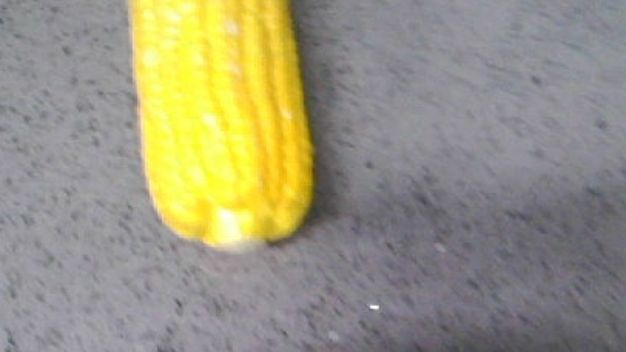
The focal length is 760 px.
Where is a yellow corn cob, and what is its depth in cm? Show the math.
Location: (224, 125)
Edges: (140, 94), (299, 78)
Size in pixels = √((299 - 140)² + (94 - 78)²) = 160 px
Actual size ≈ 4.8 cm
Depth = focal length × actual size / size in pixels = 760 × 4.8 / 160 = 22.8 cm
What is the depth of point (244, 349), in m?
0.252
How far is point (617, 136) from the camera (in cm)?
27.0
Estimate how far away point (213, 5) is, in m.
0.222
